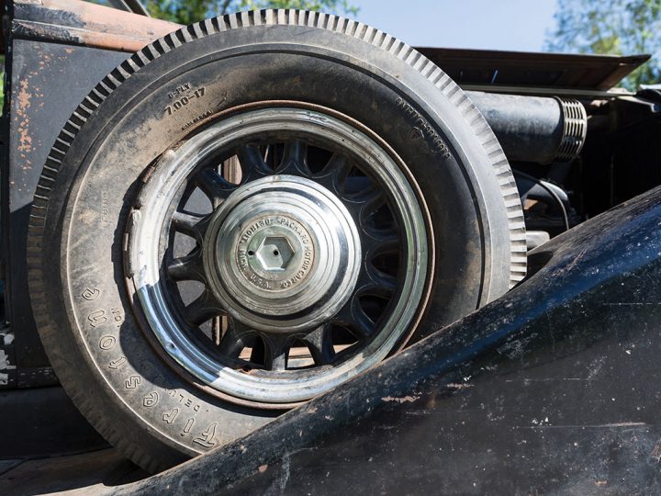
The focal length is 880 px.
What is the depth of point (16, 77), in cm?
151.9
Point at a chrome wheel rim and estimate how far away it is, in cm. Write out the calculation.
Location: (281, 253)
Endpoints: (146, 322), (413, 187)
Span in the image = sqrt((413 - 146)^2 + (322 - 187)^2) = 299 px
True span ≈ 46.4 cm
Distance = focal length * true span / span in the image = 880 * 46.4 / 299 = 136.6 cm
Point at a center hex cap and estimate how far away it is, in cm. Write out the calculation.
Location: (282, 254)
Endpoints: (227, 199), (337, 310)
Span in the image = sqrt((337 - 227)^2 + (310 - 199)^2) = 156 px
True span ≈ 23.8 cm
Distance = focal length * true span / span in the image = 880 * 23.8 / 156 = 134.3 cm
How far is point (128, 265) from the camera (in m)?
1.341
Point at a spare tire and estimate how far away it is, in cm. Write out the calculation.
Location: (259, 227)
Endpoints: (42, 337), (479, 113)
Span in the image = sqrt((479 - 42)^2 + (337 - 113)^2) = 491 px
True span ≈ 75.1 cm
Distance = focal length * true span / span in the image = 880 * 75.1 / 491 = 134.6 cm
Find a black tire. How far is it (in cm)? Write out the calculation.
Location: (145, 131)
Endpoints: (35, 315), (457, 87)
Span in the image = sqrt((457 - 35)^2 + (315 - 87)^2) = 480 px
True span ≈ 72.9 cm
Distance = focal length * true span / span in the image = 880 * 72.9 / 480 = 133.7 cm
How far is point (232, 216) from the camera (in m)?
1.358
